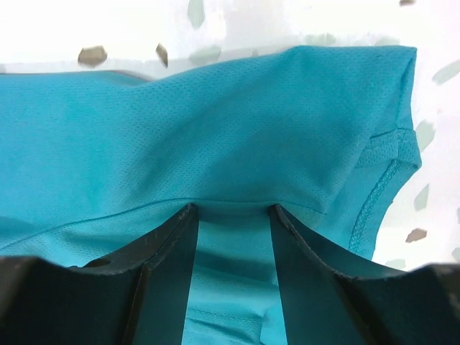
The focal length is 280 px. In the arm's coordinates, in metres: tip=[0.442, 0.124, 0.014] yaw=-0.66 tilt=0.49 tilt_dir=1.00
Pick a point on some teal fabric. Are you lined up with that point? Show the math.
Teal fabric: pixel (302, 129)
Spot straight below the gripper: (233, 209)
Error right in the picture: about 0.033 m
Error up in the picture: about 0.044 m
Picture right, in the arm's axes = (cos(yaw), sin(yaw)) = (cos(-0.66), sin(-0.66)) = (0.790, -0.613)
Picture up, in the arm's axes = (-sin(yaw), cos(yaw)) = (0.613, 0.790)
Move = error right * picture right + error up * picture up = 0.033 * (0.790, -0.613) + 0.044 * (0.613, 0.790) = (0.053, 0.015) m
Goal = tip + move = (0.442, 0.124) + (0.053, 0.015) = (0.495, 0.139) m
Length of the move = sqrt(0.053^2 + 0.015^2) = 0.055 m
Lined up (within 0.02 m)? 0.055 >= 0.02, so no
